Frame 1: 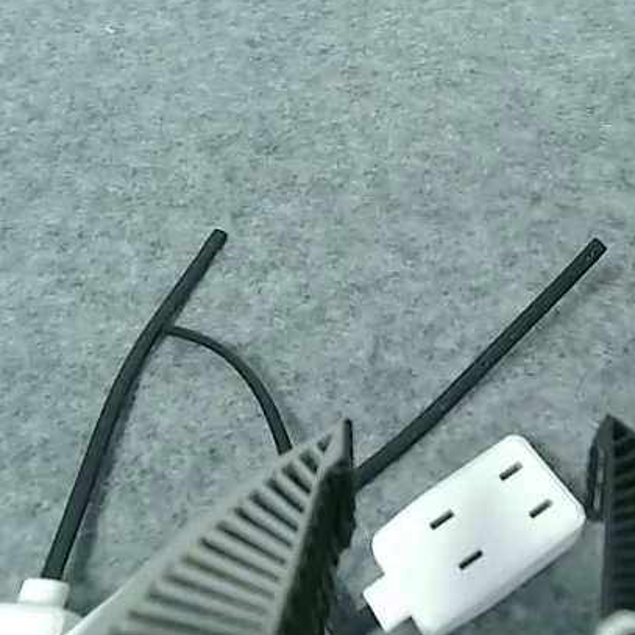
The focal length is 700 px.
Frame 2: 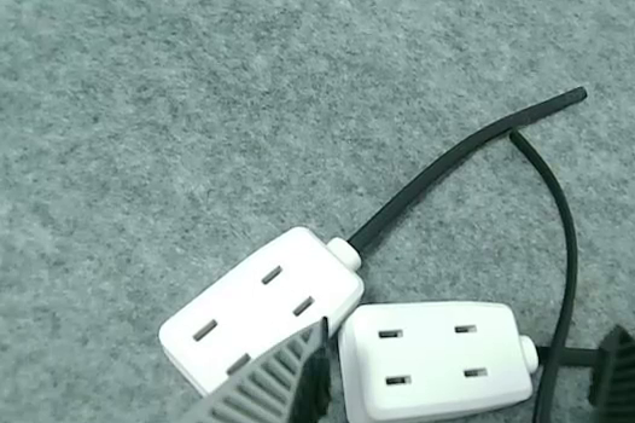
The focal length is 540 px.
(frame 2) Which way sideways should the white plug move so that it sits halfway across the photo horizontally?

left

